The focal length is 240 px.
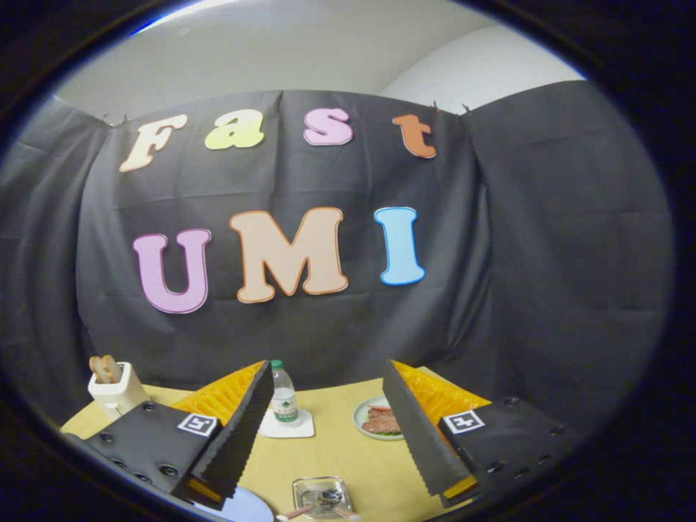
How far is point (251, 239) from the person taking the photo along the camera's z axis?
69.6 cm

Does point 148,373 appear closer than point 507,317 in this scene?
Yes

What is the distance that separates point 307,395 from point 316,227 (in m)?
0.605

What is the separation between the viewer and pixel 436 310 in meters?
0.796

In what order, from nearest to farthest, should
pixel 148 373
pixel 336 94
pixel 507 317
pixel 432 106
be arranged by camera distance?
1. pixel 148 373
2. pixel 507 317
3. pixel 336 94
4. pixel 432 106

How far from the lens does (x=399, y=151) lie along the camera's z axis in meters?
0.897

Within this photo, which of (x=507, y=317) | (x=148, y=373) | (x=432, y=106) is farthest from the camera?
(x=432, y=106)

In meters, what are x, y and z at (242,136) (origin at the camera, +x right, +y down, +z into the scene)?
(-0.394, -0.557, 0.729)

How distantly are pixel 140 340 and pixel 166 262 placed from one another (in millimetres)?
356

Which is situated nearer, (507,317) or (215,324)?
(215,324)

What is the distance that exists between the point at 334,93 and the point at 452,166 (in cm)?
70.2

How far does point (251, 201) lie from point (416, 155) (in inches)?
28.47

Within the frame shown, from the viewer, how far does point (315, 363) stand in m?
0.706

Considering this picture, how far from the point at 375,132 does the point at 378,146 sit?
3.77 inches

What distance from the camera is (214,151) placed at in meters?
0.692

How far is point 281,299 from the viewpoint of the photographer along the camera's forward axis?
70.5 centimetres

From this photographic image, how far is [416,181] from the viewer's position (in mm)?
895

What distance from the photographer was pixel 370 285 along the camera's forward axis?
0.781m

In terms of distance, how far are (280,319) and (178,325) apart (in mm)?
358

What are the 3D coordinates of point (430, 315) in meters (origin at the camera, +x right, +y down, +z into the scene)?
(0.295, 0.220, 0.789)

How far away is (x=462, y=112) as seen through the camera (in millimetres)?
1067

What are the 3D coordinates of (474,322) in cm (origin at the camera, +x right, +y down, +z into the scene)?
(52.6, 28.1, 85.1)
